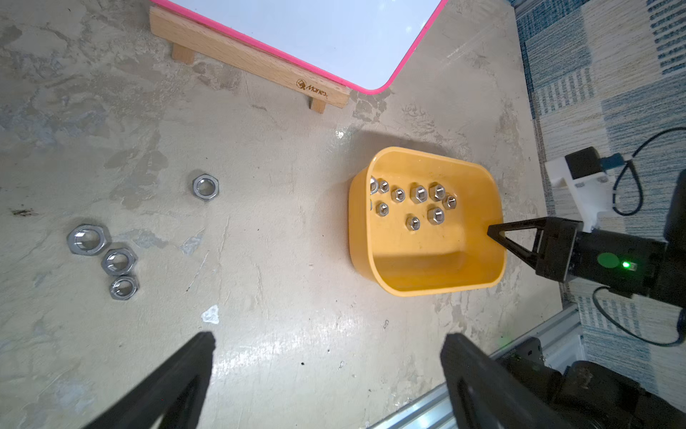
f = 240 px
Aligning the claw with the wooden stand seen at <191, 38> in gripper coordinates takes 12.2 cm to the left and 11.8 cm up.
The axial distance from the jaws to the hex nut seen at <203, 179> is 16.6 cm.
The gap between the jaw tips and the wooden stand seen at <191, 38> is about 25.1 cm.
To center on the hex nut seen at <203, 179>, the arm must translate left.
